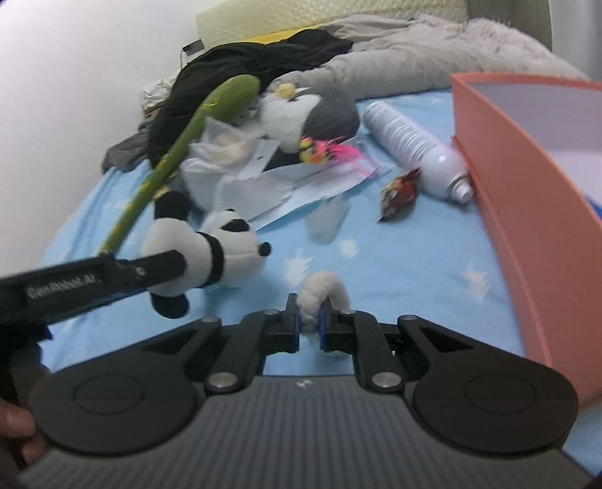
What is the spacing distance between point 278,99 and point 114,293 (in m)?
0.340

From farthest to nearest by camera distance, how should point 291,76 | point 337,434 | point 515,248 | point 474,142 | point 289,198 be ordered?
point 291,76, point 289,198, point 474,142, point 515,248, point 337,434

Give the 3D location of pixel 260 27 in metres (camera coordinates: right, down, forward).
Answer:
(-0.304, -1.359, 1.457)

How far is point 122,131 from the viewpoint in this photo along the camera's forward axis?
1446 mm

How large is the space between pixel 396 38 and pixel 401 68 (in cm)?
36.2

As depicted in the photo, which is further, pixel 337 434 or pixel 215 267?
pixel 215 267

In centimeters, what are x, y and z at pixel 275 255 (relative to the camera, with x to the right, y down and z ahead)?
(-3.3, 2.4, 29.6)

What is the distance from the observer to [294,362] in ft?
0.652

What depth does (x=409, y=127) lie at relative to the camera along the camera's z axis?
31.9 cm

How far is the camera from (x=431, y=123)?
0.409m

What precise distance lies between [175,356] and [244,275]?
15.9 centimetres

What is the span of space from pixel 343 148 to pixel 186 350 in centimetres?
32.0

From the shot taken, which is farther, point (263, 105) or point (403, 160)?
point (263, 105)

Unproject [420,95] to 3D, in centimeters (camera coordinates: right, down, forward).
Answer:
(23.8, -28.8, 49.7)

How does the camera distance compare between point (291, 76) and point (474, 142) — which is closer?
point (474, 142)

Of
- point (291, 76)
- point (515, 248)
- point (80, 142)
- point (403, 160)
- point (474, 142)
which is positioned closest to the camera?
point (515, 248)

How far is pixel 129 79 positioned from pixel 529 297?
2160 millimetres

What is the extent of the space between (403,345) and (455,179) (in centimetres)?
22.8

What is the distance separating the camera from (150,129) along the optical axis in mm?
614

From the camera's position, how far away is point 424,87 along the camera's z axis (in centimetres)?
49.8

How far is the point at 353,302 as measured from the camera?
0.230 m

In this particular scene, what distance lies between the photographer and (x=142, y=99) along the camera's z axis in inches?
60.86

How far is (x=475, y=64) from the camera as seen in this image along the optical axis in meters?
0.439
